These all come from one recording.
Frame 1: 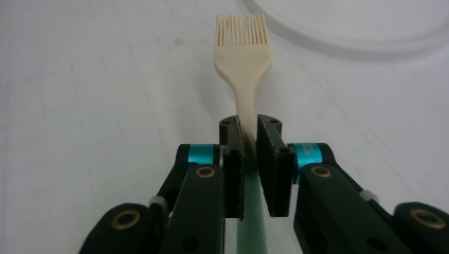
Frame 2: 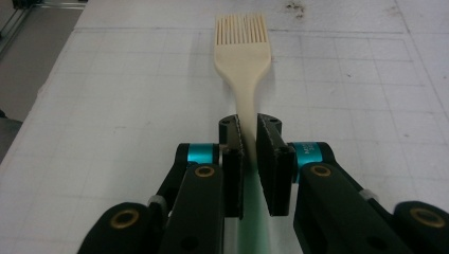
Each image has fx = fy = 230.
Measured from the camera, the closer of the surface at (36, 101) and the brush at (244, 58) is the brush at (244, 58).
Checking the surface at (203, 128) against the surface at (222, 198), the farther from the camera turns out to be the surface at (203, 128).
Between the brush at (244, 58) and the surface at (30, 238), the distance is 13 cm.
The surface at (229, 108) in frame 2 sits 13 cm from the camera.
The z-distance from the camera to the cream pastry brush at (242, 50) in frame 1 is 12 cm.
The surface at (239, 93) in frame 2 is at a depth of 11 cm.
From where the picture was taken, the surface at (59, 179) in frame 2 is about 12 cm away.
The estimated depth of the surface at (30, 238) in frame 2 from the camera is 10 cm.
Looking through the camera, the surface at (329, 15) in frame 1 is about 19 cm away.
